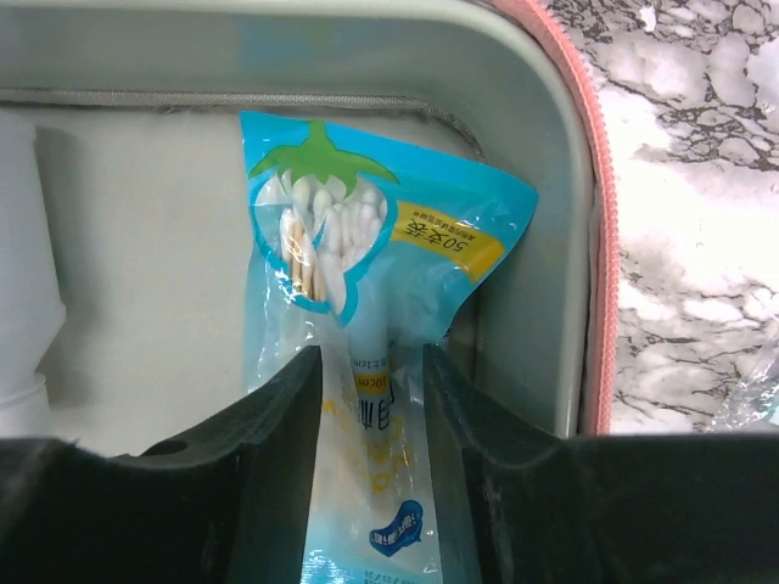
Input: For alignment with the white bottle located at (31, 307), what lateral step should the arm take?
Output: Estimate: 3.9 in to the left.
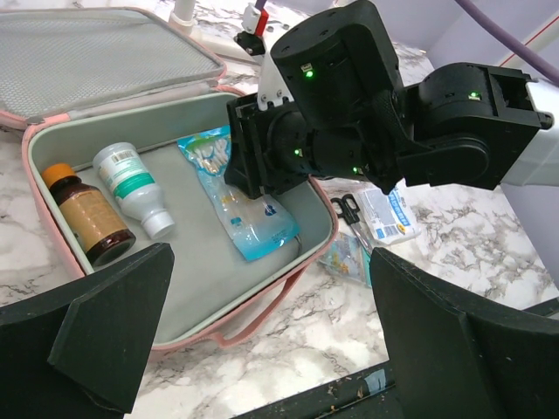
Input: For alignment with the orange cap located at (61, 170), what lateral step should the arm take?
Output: Estimate: 7.9 in to the left.
